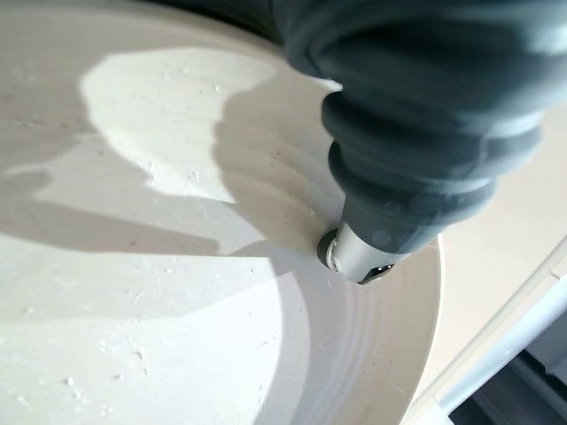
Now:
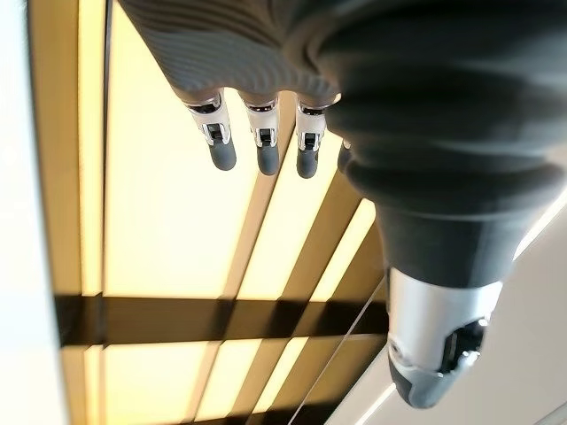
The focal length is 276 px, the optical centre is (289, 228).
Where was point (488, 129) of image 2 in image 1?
on the gripper
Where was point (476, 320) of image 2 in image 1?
moved
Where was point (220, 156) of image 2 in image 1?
moved
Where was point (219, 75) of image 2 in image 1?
moved
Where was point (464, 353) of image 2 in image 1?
moved
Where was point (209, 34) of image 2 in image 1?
moved
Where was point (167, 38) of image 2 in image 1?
moved
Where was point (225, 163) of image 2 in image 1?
moved
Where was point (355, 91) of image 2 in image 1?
on the gripper
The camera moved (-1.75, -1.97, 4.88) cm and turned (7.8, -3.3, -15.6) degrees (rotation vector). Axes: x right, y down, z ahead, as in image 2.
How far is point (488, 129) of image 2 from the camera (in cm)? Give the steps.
Same point in image 1: it moves with the camera, so can't triangulate
Depth by eye: about 5.4 cm
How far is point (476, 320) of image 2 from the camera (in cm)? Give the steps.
Same point in image 1: it moved, so can't triangulate
Depth by eye: about 8.2 cm
